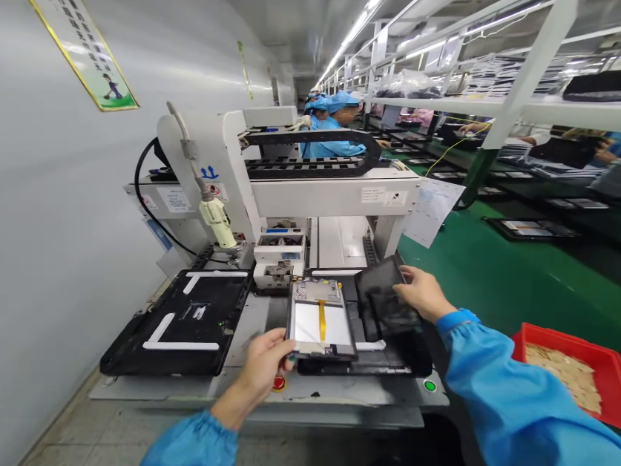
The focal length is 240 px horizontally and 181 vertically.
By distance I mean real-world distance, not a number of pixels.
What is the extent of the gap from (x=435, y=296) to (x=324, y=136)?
43.4cm

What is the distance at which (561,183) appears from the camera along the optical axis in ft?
3.99

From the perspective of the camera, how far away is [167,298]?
564 mm

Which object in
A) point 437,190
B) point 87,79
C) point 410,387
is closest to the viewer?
point 410,387

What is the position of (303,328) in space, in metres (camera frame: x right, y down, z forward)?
(-0.012, 0.220, 0.412)

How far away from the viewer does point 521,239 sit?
29.73 inches

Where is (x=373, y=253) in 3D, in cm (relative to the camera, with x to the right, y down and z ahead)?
(20.5, 8.7, 76.1)

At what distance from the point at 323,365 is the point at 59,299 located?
164.5 centimetres

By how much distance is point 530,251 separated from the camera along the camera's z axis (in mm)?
696

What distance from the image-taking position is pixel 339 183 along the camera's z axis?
0.51m

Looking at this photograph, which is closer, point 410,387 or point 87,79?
point 410,387

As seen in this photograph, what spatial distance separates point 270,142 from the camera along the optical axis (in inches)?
18.74

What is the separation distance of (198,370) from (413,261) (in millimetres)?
597

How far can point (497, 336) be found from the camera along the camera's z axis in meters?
0.29

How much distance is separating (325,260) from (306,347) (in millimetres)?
408

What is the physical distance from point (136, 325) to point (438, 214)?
738mm

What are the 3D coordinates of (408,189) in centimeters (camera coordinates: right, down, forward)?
(21.7, -12.6, 51.4)

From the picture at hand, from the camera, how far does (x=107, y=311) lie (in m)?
1.26

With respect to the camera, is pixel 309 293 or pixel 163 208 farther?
pixel 163 208

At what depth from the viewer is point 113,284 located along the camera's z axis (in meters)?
1.26

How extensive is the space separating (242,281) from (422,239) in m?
0.49

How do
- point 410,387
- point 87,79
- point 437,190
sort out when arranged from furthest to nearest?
point 87,79, point 437,190, point 410,387

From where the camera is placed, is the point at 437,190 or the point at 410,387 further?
the point at 437,190
